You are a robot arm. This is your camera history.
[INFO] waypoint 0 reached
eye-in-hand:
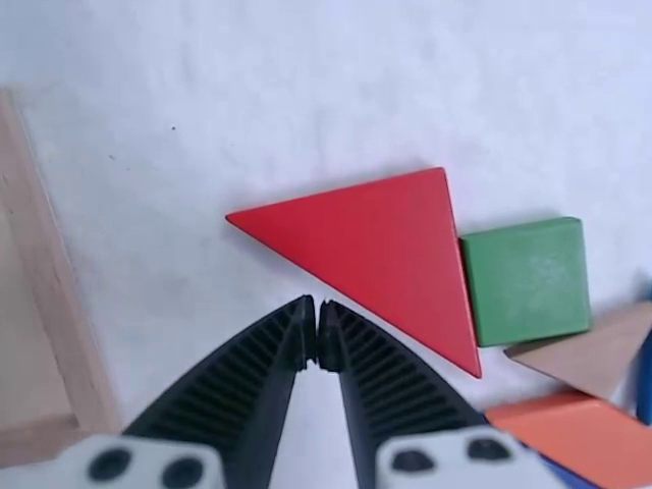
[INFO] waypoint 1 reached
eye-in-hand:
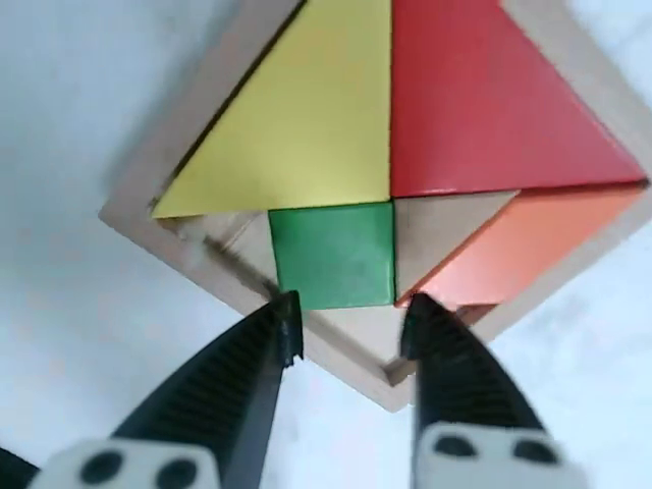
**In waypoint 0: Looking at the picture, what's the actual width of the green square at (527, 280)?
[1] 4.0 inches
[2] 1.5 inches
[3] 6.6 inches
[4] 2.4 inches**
2

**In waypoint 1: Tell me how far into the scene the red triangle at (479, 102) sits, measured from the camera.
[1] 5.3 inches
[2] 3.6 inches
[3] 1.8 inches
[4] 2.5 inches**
1

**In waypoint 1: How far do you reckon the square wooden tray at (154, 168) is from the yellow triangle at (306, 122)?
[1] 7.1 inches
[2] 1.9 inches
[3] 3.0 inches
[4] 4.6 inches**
2

